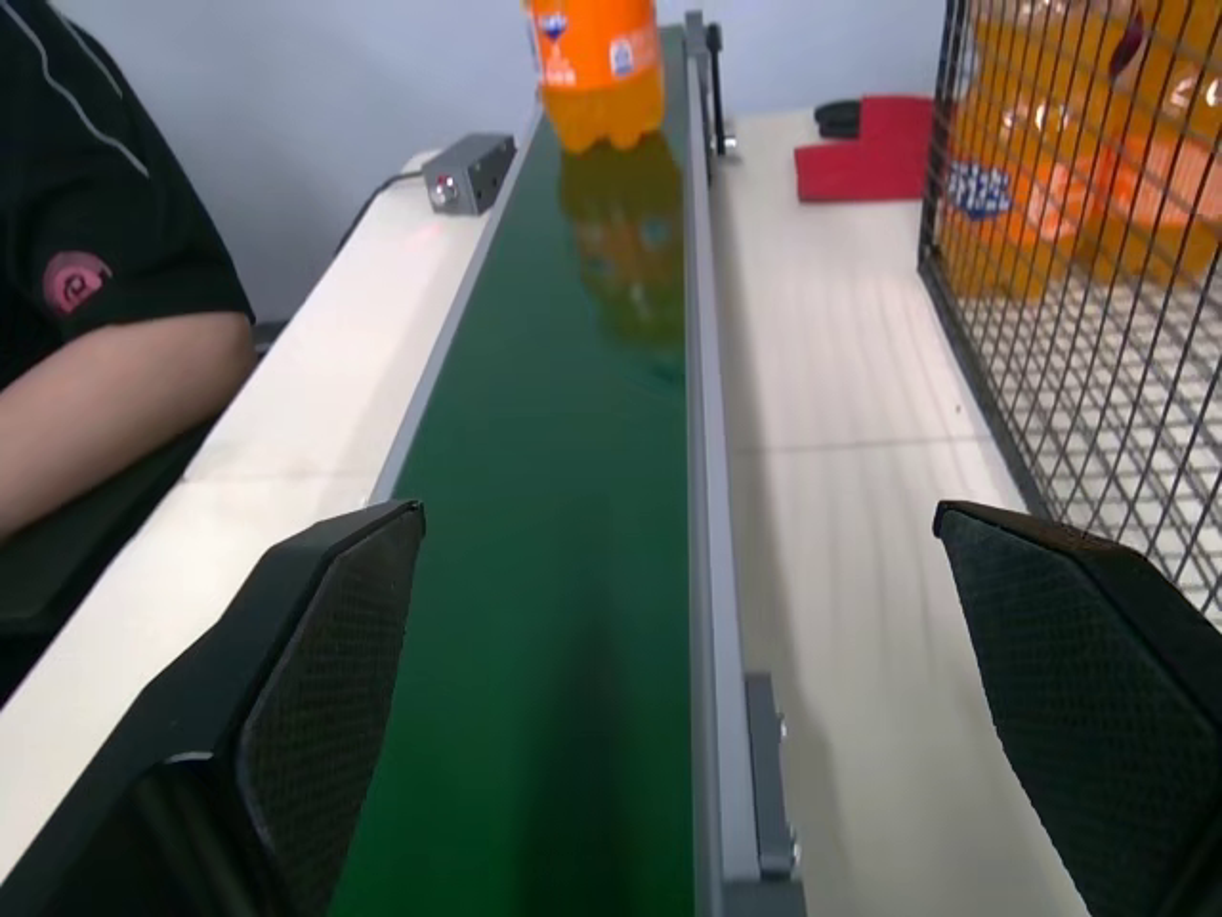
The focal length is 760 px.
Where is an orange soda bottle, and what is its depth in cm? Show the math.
Position in the image: (596, 46)
Opposite edges: (540, 77), (660, 68)
Apparent span = √((660 − 540)² + (77 − 68)²) = 120 px
Physical span ≈ 6.1 cm
Distance from the camera = focal length × physical span / apparent span = 760 × 6.1 / 120 = 38.6 cm
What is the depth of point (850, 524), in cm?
26.3
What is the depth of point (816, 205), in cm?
45.1
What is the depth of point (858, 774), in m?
0.195
